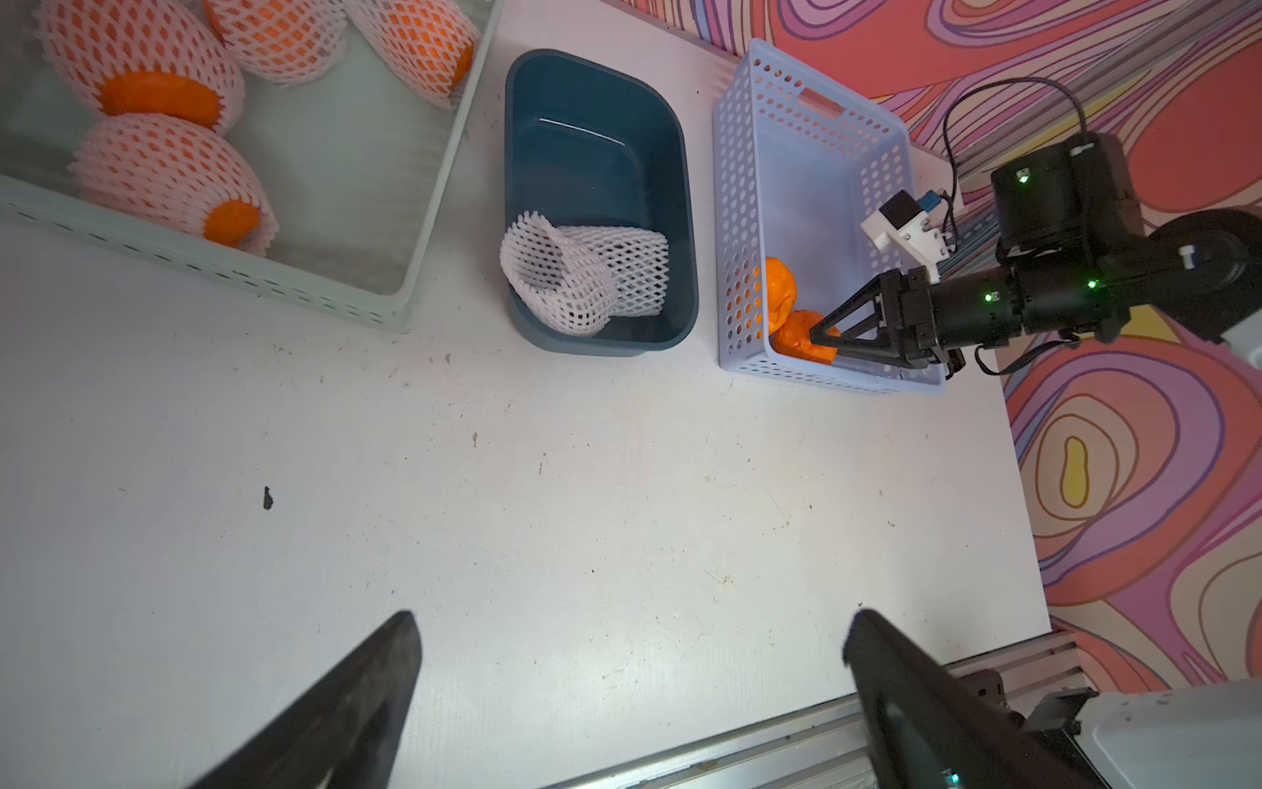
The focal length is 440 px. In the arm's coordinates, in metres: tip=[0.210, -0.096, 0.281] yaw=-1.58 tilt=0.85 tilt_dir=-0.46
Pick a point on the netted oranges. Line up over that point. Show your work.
Netted oranges: at (156, 178)
Where the gripper would land: (474, 554)
Offset right in the image ≈ -0.185 m
Offset up in the image ≈ 0.184 m
Image right, in the arm's axes = (cos(yaw), sin(yaw)) = (cos(-1.58), sin(-1.58)) = (-0.009, -1.000)
Image up, in the arm's axes = (-sin(yaw), cos(yaw)) = (1.000, -0.009)
Move = offset right × image right + offset up × image up = -0.185 × (-0.009, -1.000) + 0.184 × (1.000, -0.009) = (0.186, 0.183) m
Target = tip + move = (0.210, -0.096) + (0.186, 0.183) = (0.396, 0.087) m
Length of the move = √(0.186² + 0.183²) = 0.261 m
Lined up to begin with (within 0.02 m)? 0.261 ≥ 0.02, so no
